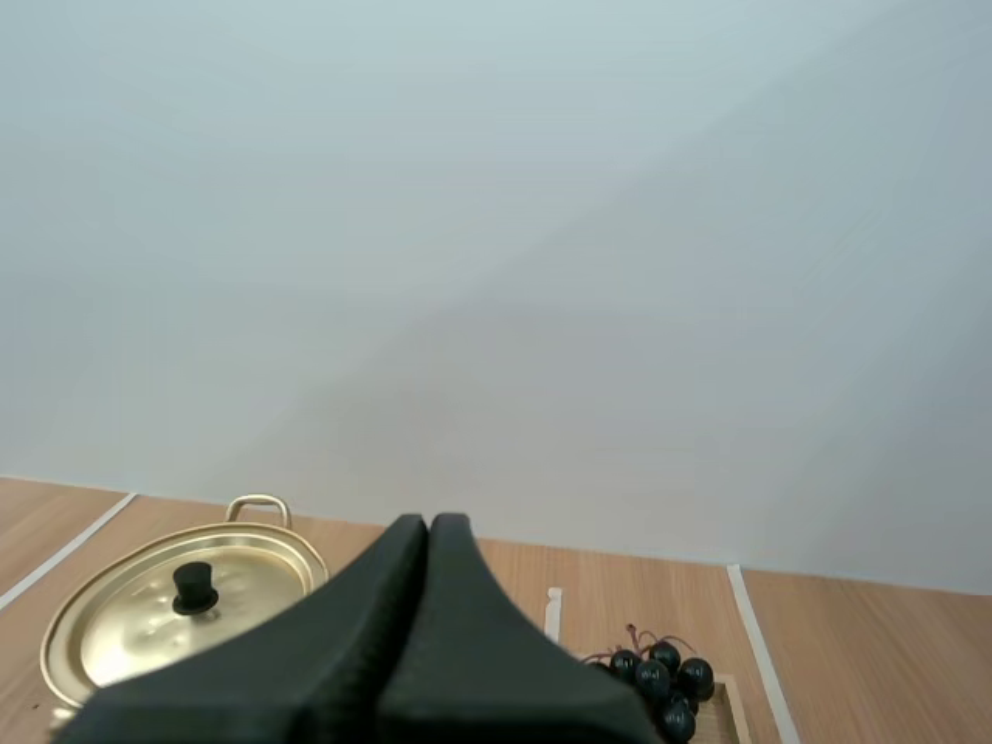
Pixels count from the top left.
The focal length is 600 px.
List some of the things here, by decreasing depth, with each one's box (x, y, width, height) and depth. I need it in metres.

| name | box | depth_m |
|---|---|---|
| gold metal pot | [40, 494, 289, 214] | 0.389 |
| black grape bunch | [583, 625, 132, 119] | 0.368 |

